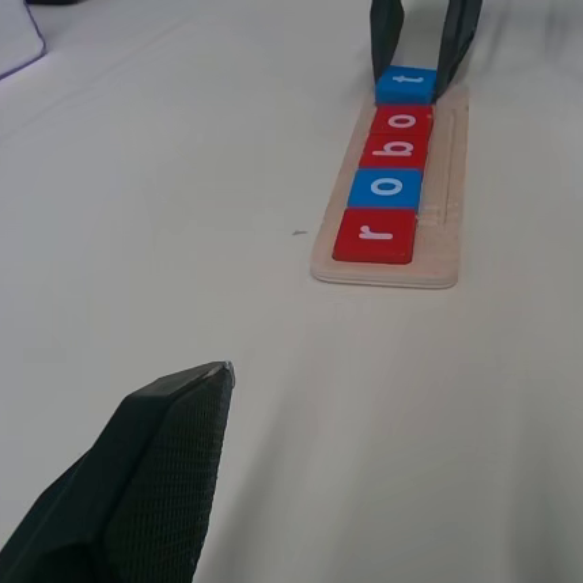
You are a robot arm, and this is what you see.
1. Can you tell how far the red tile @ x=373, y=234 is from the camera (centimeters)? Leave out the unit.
23.5
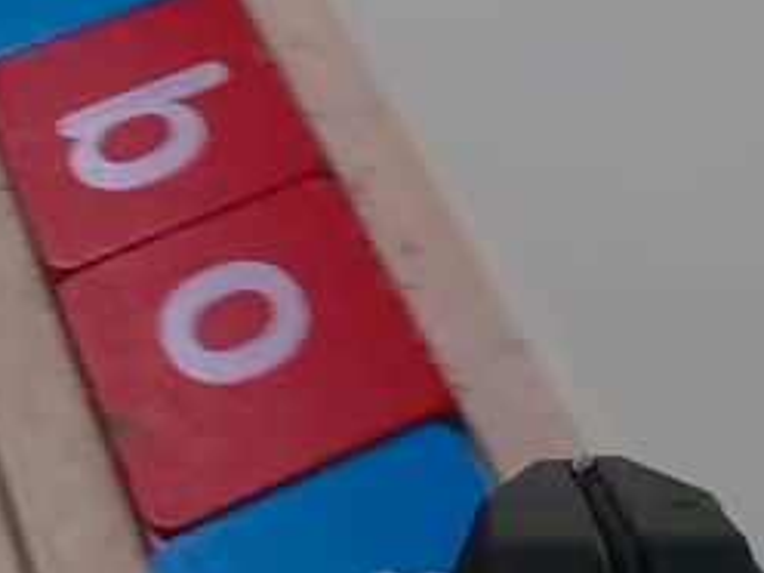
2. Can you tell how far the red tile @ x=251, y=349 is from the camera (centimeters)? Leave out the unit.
12.1
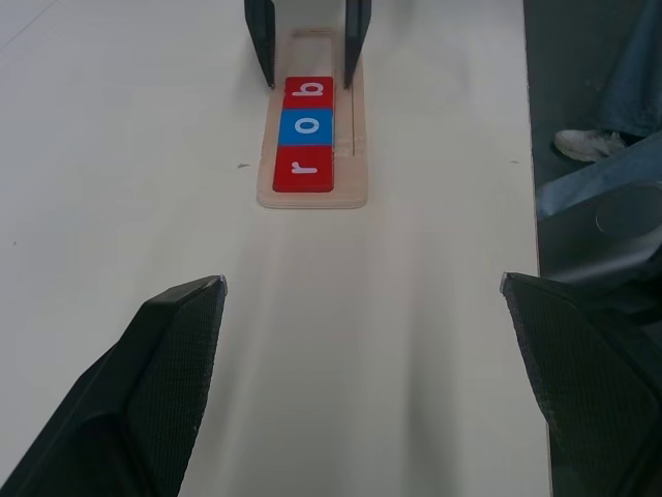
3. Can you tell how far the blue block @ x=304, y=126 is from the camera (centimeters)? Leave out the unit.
24.8
